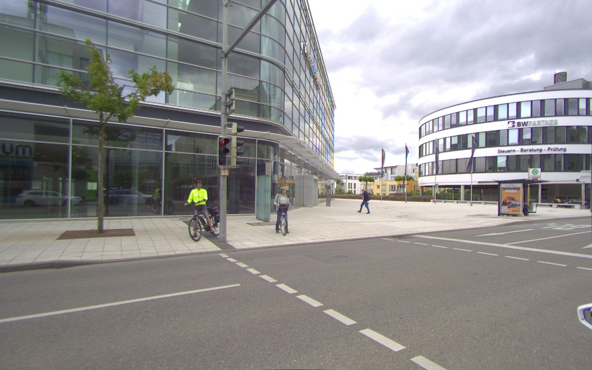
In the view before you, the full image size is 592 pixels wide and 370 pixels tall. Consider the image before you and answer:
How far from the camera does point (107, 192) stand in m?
13.4

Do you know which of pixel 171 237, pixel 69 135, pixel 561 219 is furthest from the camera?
pixel 561 219

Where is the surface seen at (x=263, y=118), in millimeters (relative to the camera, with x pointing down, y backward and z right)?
(-3702, -17027, -1940)

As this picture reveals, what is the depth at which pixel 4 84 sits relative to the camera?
11692mm

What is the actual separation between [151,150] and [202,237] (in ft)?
23.1

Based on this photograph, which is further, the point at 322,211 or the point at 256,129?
the point at 322,211

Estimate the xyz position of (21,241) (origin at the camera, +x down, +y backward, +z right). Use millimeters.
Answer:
(1393, -8062, -7358)

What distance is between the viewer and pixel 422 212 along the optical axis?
23.0 metres

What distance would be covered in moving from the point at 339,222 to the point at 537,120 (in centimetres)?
4353

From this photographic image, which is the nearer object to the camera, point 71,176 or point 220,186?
point 220,186

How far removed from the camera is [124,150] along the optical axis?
45.0 ft

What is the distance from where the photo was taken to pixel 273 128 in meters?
18.0

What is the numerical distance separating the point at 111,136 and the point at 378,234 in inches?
480

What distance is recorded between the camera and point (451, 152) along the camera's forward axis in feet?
164

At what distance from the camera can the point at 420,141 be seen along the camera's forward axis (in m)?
58.5

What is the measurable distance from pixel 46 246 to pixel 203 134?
32.4 ft

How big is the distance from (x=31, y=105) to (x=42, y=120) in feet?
5.13

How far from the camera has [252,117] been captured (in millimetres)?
16687

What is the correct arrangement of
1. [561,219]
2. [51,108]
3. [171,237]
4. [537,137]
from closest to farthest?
[171,237], [51,108], [561,219], [537,137]

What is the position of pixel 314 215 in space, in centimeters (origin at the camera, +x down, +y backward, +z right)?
(152, -1688, 91)

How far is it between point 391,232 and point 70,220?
12875mm

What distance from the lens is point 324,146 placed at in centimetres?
4209

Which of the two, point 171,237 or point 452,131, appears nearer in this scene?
point 171,237
